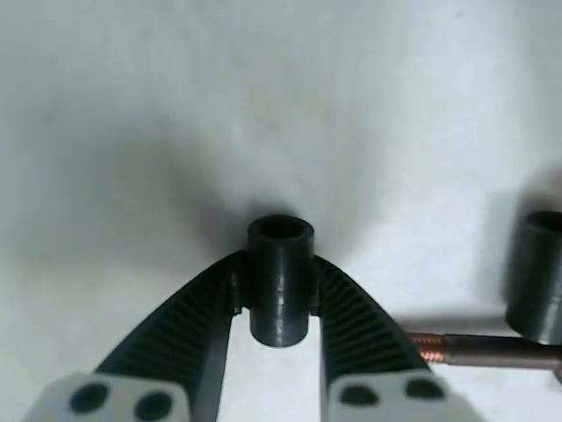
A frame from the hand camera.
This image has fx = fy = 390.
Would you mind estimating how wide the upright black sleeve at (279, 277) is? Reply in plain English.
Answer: The real-world width of the upright black sleeve at (279, 277) is close to 0.8 inches.
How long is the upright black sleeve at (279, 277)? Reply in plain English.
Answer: End to end, the upright black sleeve at (279, 277) spans about 1.7 inches.
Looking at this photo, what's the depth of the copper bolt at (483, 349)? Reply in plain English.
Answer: Along the camera's viewing axis, the copper bolt at (483, 349) is 5.8 inches out.
